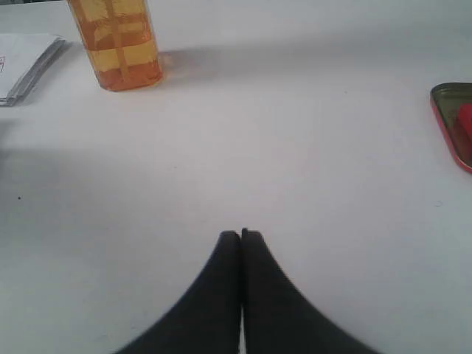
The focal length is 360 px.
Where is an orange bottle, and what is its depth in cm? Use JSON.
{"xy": [118, 43], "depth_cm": 38.8}
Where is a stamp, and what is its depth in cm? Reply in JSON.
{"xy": [464, 122], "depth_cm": 34.0}
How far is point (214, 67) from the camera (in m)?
0.460
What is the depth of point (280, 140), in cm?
34.9
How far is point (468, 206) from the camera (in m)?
0.277
